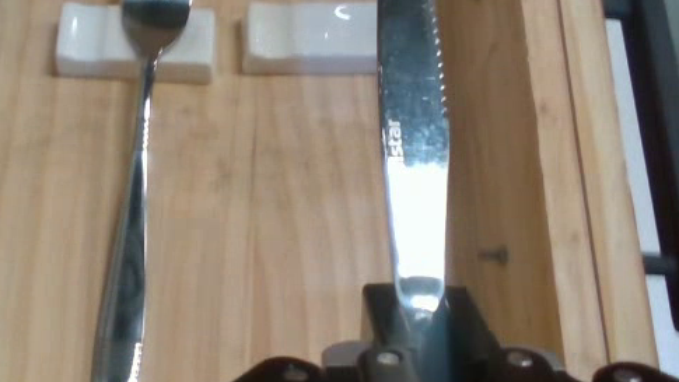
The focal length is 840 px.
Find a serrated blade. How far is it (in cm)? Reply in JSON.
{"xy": [409, 76], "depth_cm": 18.9}
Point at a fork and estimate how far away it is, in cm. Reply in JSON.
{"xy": [154, 13], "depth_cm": 39.0}
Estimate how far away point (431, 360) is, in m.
0.165
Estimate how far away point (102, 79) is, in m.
0.406
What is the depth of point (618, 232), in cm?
30.0
